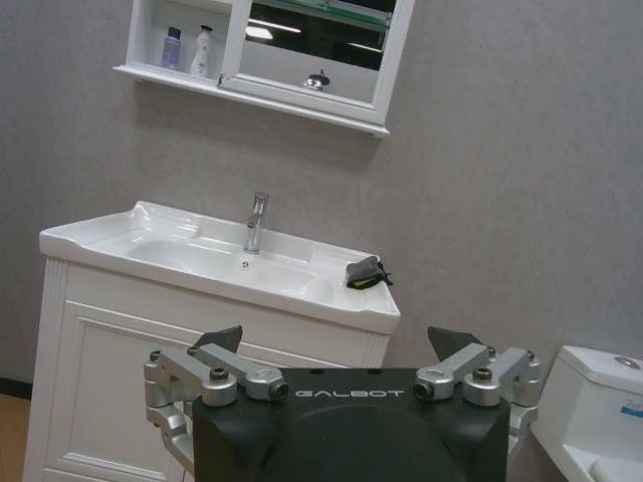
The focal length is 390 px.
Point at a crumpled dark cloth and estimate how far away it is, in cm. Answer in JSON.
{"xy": [364, 272], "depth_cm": 110.4}
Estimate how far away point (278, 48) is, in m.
1.081
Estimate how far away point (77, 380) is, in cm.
87.5
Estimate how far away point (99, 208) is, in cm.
127.4
